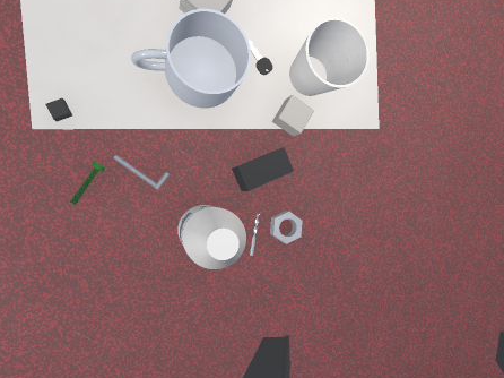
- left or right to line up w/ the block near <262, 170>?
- Left
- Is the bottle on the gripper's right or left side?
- Left
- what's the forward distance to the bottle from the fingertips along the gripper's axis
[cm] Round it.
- 27 centimetres
